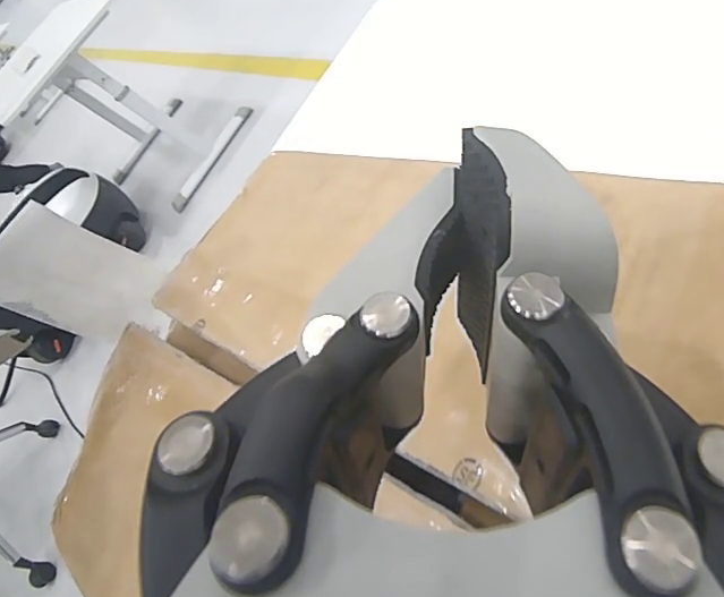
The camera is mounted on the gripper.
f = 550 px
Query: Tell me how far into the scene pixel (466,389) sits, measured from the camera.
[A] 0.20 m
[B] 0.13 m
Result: A
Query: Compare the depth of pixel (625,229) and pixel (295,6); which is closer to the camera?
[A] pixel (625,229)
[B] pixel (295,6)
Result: A
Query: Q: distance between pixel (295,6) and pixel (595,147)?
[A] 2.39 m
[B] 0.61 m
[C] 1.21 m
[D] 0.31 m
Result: A
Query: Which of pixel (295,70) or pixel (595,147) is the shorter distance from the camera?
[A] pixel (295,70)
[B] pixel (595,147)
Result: B
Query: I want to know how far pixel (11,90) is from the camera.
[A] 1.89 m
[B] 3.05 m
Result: A
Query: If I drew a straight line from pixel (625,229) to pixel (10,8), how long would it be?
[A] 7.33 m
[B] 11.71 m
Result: A
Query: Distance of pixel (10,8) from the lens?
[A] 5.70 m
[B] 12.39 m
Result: A
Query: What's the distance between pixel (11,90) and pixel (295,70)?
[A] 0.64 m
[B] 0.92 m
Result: B
